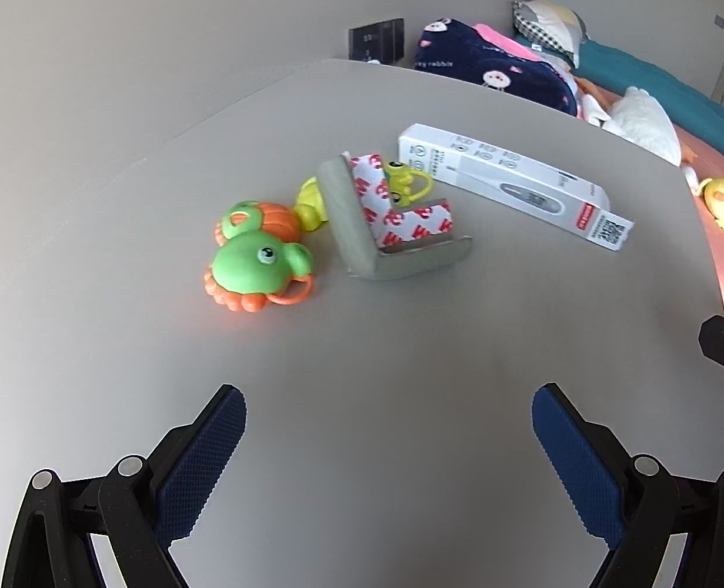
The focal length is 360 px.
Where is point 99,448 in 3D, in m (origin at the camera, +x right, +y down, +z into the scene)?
(-0.124, 0.070, 0.125)

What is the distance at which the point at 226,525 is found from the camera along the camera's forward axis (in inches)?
4.34

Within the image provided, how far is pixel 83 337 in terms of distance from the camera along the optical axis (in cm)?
16.1

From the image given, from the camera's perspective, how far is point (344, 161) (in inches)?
5.77

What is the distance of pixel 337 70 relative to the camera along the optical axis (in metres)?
0.399

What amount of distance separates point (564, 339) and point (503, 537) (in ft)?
0.325

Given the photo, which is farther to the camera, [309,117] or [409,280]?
[309,117]

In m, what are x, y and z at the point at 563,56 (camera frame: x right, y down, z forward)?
(0.928, -1.144, 1.257)

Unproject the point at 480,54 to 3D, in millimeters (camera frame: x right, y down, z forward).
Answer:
(193, -410, 497)

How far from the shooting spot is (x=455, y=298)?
0.175 metres

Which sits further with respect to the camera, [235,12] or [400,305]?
[235,12]

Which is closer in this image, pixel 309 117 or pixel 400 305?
pixel 400 305

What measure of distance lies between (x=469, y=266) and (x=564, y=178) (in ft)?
0.310

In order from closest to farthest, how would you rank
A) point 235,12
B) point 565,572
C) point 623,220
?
point 565,572 → point 623,220 → point 235,12

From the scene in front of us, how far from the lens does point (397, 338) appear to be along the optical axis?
0.161 metres

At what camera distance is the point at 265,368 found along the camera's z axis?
15.3 centimetres

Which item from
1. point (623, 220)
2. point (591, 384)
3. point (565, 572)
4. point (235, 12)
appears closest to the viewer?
point (565, 572)

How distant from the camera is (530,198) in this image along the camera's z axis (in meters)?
0.206

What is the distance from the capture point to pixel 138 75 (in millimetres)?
226

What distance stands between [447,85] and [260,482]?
42.0cm

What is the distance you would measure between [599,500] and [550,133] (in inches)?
13.38

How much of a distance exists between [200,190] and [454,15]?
0.866m

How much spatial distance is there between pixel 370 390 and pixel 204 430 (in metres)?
0.077
